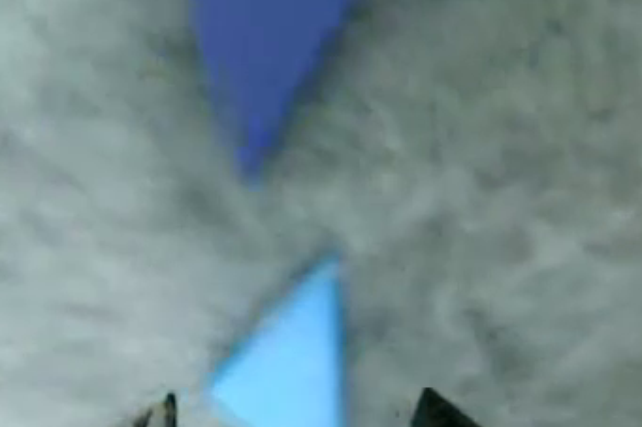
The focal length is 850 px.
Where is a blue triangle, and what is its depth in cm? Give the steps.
Position in the image: (275, 386)
Edges: (211, 384), (341, 379)
Size in pixels = sqrt((341 - 211)**2 + (384 - 379)**2) = 130 px
True size ~ 2.3 cm
Depth = focal length * true size / size in pixels = 850 * 2.3 / 130 = 15.0 cm
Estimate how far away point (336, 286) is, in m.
0.149
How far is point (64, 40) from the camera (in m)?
0.140
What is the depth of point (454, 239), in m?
0.149
